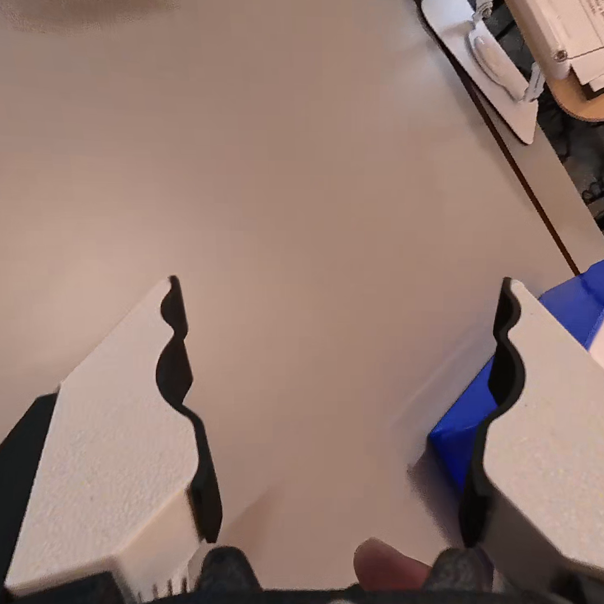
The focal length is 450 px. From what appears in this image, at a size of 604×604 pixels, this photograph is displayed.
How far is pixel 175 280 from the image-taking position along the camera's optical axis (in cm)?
13.3

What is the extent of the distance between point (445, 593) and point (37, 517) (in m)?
0.057

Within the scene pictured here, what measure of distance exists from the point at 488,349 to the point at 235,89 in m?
0.274

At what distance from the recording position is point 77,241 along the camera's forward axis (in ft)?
0.697

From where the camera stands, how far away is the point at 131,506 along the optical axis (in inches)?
2.66

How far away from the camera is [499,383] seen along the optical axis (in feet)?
0.329

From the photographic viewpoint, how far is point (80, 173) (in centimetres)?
22.5

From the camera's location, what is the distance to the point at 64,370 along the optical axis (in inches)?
7.48

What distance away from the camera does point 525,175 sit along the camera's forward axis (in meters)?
0.543

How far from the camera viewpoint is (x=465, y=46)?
0.571 metres

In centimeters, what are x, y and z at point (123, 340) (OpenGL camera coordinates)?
(-3.8, -0.9, -10.3)

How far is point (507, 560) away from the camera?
66 mm

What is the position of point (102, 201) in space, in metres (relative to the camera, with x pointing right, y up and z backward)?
(-0.093, 0.047, -0.226)

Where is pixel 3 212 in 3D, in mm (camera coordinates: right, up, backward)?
(-122, 37, -200)
